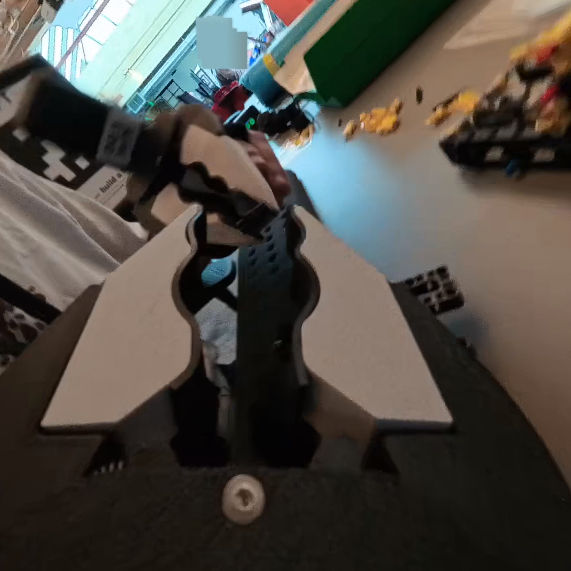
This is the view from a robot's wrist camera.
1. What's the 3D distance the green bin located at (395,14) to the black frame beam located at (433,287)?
49.3 cm.
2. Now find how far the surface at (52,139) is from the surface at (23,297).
11.8 cm.
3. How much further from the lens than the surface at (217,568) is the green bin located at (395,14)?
44.5 cm.
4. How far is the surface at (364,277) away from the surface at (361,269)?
0.4 cm.
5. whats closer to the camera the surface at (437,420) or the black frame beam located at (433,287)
The surface at (437,420).
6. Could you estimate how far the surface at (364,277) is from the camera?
9.9 cm.
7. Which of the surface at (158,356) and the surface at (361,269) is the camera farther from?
The surface at (361,269).
